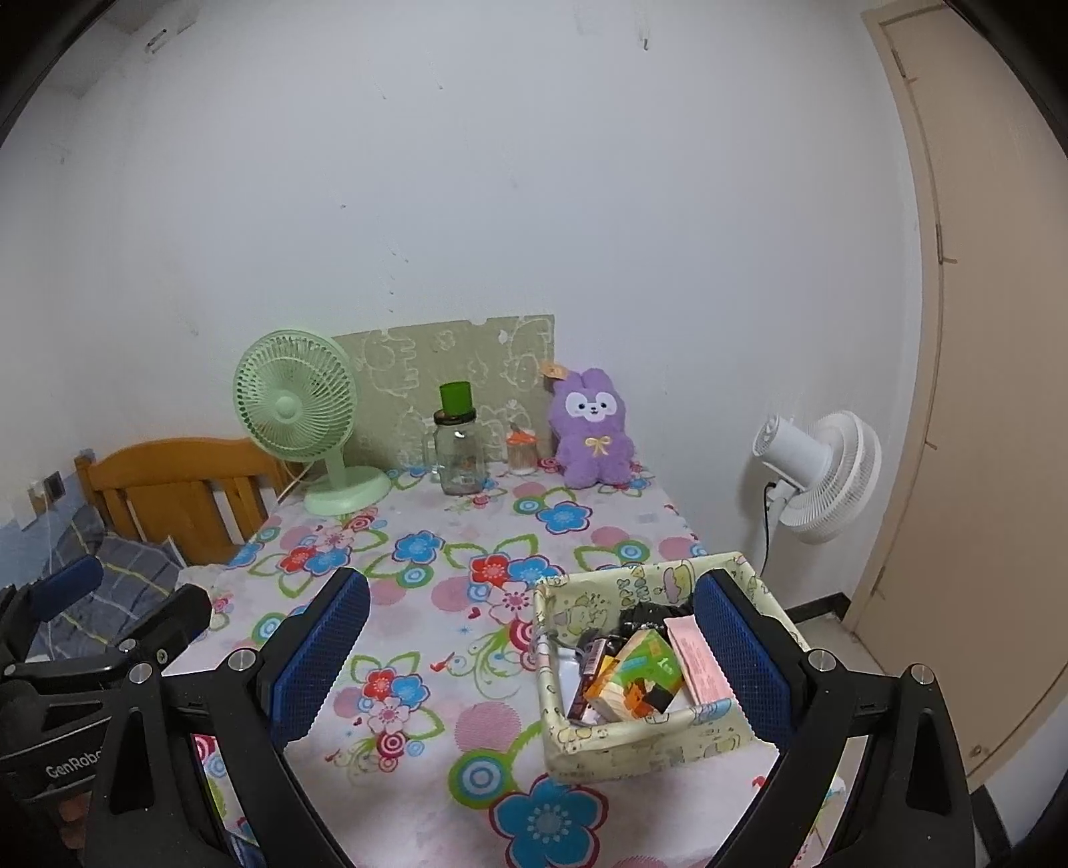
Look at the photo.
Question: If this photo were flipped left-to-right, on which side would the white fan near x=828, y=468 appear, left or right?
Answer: left

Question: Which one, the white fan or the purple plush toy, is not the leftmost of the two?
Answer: the white fan

